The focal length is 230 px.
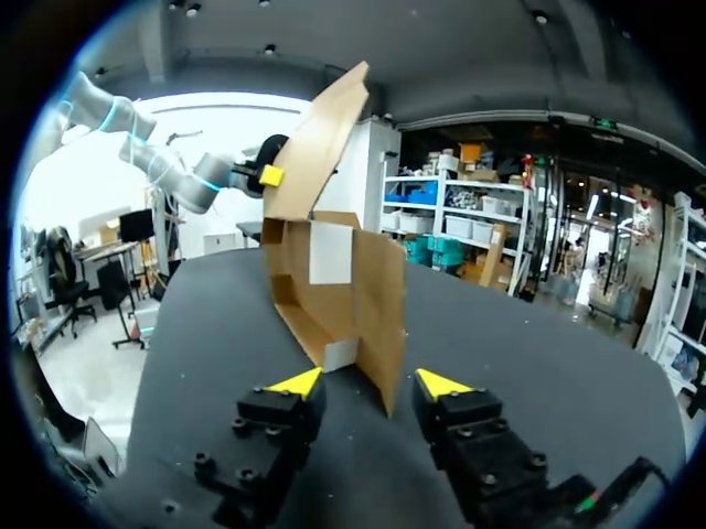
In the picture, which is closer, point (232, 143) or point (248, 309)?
point (248, 309)

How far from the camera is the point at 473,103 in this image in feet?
7.149

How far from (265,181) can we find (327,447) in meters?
0.303

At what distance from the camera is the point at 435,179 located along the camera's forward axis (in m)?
2.782

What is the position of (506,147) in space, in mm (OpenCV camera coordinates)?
(2193, -2169, 2729)

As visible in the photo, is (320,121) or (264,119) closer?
(320,121)

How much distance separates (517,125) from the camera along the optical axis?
7.605ft

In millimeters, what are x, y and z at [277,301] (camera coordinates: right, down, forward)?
(-152, 30, 362)

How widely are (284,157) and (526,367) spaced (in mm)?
435

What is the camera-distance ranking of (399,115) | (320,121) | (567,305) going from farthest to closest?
1. (399,115)
2. (567,305)
3. (320,121)

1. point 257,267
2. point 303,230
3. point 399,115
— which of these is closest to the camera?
point 303,230

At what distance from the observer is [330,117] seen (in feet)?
0.558

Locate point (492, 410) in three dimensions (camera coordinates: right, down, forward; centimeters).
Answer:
(4.6, 4.7, 6.7)

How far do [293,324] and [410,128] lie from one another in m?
4.167

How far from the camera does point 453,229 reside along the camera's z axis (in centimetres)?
275.4

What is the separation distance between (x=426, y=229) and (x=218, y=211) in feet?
9.465

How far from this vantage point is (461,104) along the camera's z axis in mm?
2315

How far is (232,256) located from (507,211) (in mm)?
2731

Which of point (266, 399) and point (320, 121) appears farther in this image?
point (320, 121)

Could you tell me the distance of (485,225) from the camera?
2353mm

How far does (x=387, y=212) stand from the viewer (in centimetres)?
373.7

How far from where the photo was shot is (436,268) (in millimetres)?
2683
